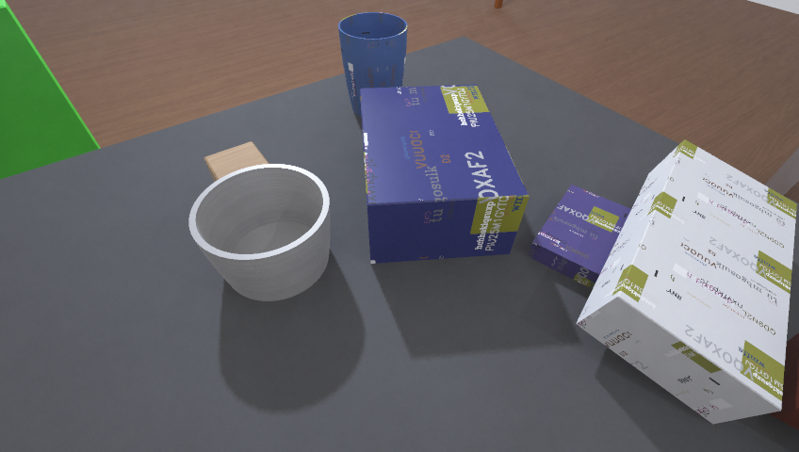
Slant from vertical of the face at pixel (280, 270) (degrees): 6
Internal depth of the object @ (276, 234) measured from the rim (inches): 1.7
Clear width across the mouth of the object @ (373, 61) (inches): 2.2
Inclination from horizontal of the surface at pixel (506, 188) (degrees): 0
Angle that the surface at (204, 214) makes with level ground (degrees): 86
